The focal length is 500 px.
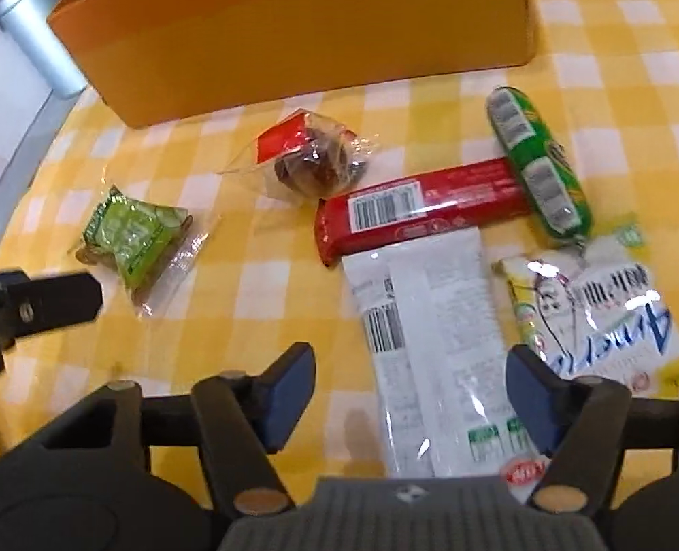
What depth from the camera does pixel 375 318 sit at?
20.8cm

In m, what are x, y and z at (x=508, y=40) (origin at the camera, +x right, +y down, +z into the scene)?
(0.091, -0.129, 0.249)

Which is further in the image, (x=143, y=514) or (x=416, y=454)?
(x=416, y=454)

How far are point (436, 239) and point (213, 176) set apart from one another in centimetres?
14.7

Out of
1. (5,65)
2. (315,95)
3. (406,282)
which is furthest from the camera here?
(5,65)

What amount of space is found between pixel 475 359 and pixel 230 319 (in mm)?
121

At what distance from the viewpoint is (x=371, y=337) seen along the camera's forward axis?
0.674ft

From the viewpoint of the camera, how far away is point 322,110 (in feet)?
0.97

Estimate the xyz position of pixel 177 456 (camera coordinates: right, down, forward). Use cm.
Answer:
(-7.6, 8.3, 21.5)

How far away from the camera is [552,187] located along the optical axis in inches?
7.23

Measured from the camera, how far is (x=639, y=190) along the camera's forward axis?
0.668ft

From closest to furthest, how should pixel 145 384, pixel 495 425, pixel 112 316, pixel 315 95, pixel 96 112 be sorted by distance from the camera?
pixel 495 425
pixel 145 384
pixel 112 316
pixel 315 95
pixel 96 112

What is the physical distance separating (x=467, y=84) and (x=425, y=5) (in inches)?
2.11

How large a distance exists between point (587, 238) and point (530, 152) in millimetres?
42

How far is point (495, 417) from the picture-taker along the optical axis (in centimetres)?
17.4

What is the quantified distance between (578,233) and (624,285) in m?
0.03

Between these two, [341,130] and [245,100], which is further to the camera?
[245,100]

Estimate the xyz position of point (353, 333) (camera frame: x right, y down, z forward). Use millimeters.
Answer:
(6, 25, 222)

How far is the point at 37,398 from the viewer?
26.5cm

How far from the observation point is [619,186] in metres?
0.21

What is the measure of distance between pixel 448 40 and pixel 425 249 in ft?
0.41

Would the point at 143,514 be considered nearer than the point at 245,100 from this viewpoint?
Yes

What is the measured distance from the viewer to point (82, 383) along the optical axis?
25.7 cm
